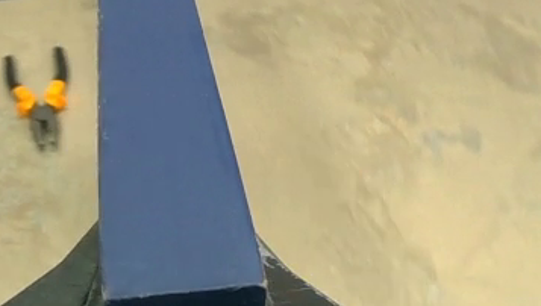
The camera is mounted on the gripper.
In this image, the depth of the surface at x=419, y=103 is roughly 66.0 centimetres.
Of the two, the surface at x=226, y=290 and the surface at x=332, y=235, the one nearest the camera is the surface at x=226, y=290.
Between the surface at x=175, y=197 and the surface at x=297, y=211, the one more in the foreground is the surface at x=175, y=197.
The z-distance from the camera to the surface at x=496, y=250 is 55.2 centimetres.
